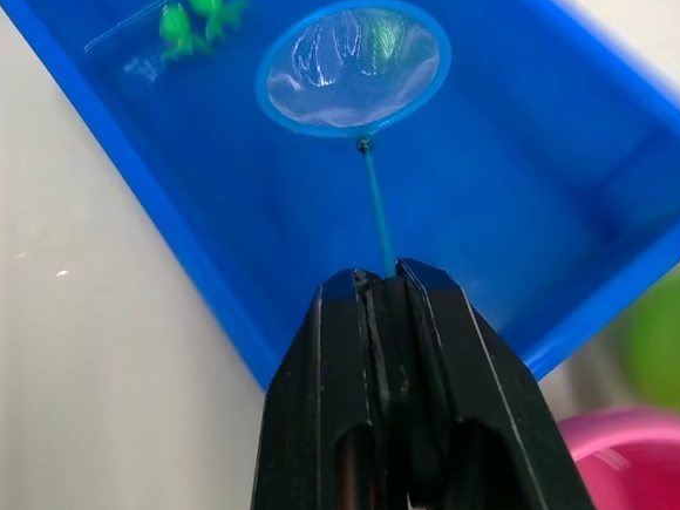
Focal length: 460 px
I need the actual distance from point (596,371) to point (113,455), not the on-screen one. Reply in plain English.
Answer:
approx 21.8 centimetres
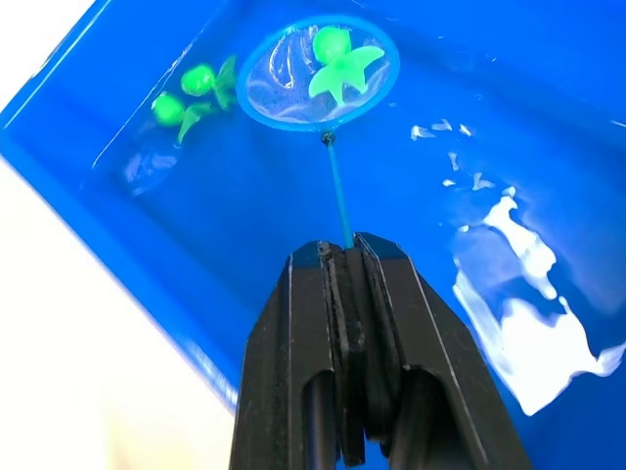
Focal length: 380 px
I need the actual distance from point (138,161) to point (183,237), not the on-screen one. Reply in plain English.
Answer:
approx 5.8 centimetres
